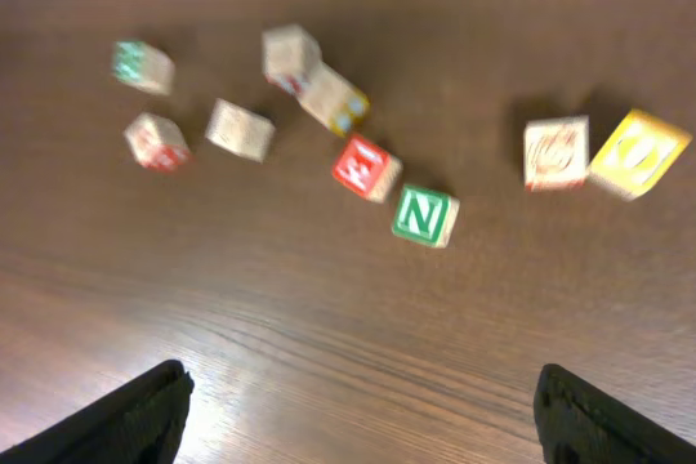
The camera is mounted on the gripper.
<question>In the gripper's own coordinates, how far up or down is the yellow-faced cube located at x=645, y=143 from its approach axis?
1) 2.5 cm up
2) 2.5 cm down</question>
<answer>1</answer>
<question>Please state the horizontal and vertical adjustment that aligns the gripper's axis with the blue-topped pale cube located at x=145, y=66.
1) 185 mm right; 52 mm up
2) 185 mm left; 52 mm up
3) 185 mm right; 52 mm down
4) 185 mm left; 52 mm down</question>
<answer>2</answer>
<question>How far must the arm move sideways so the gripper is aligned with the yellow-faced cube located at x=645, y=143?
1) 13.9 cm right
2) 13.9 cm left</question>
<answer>1</answer>
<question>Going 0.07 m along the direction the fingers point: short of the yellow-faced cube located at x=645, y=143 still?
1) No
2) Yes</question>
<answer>2</answer>
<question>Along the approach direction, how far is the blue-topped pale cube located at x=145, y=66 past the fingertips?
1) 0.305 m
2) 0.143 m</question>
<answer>1</answer>
